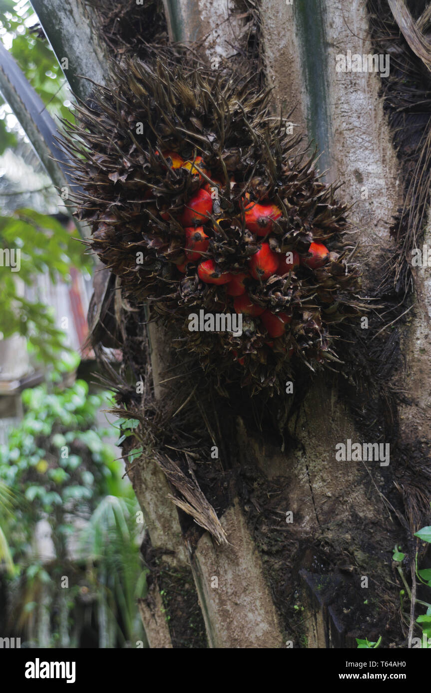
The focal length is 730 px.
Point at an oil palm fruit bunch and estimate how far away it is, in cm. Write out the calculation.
Location: (214, 218)
Edges: (114, 77), (325, 362)
Apparent span = sqrt((325 - 114)**2 + (362 - 77)**2) = 355 px
Actual span ~ 37.0 cm
Depth = focal length * actual span / apparent span = 730 * 37.0 / 355 = 76.1 cm
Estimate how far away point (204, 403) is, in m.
0.888
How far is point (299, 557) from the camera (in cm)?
83.5
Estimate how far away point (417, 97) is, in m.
0.888
